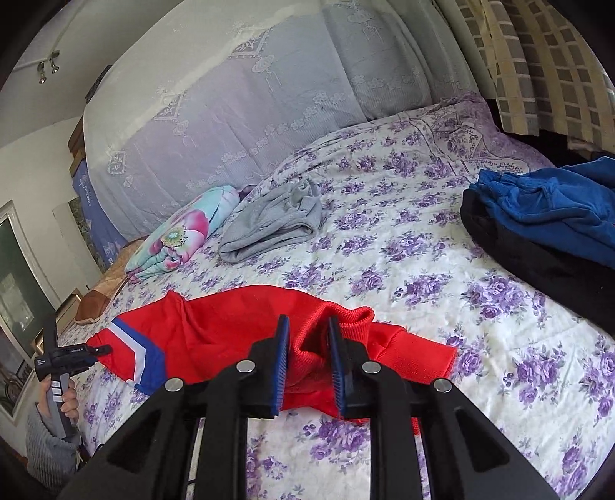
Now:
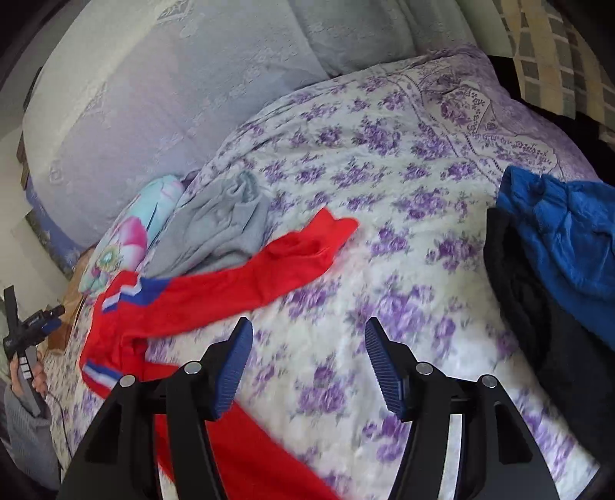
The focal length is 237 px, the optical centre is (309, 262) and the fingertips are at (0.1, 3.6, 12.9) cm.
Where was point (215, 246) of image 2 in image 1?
[286, 221]
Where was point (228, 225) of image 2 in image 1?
[297, 209]
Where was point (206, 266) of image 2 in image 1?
[276, 236]
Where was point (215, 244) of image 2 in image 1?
[287, 219]
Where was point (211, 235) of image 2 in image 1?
[283, 215]
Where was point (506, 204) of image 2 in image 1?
[474, 187]
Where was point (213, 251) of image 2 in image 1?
[285, 225]
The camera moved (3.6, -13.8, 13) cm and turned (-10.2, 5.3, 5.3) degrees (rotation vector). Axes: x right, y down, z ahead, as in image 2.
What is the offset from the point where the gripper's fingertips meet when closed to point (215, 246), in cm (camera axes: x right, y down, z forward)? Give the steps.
In image 1: (286, 221)
Lens distortion: small
With the camera's turn undone = (286, 221) rotated by (10.2, -5.3, -5.3) degrees = (256, 178)
Disparity in y = 178 - 246 = -68 px
Pixels from centre = 178 - 262 = -84 px
Depth = (focal length × move down - pixels from centre × move ahead) / disparity = (237 × (-13.8) - (-84) × 13) / (-68) = (-3270.6 - (-1092)) / (-68) = -2178.6 / (-68) = 32.0 cm
Right of the camera ≈ -13.5 cm
Down from the camera ≈ -2.3 cm
Offset = (right, down, depth) - fingertips = (-13.5, -2.3, 32.0) - (0.1, 3.6, 12.9) = (-13.6, -5.9, 19.1) cm
Between the fingers? no
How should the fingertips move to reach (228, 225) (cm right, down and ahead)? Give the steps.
In image 1: (297, 209)
Lens distortion: small
With the camera's turn undone = (297, 209) rotated by (10.2, -5.3, -5.3) degrees = (266, 164)
Disparity in y = 164 - 225 = -61 px
Pixels from centre = 164 - 262 = -98 px
Depth = (focal length × move down - pixels from centre × move ahead) / disparity = (237 × (-13.8) - (-98) × 13) / (-61) = (-3270.6 - (-1274)) / (-61) = -1996.6 / (-61) = 32.7 cm
Right of the camera ≈ -11.7 cm
Down from the camera ≈ -5.4 cm
Offset = (right, down, depth) - fingertips = (-11.7, -5.4, 32.7) - (0.1, 3.6, 12.9) = (-11.8, -9.0, 19.8) cm
Between the fingers? no
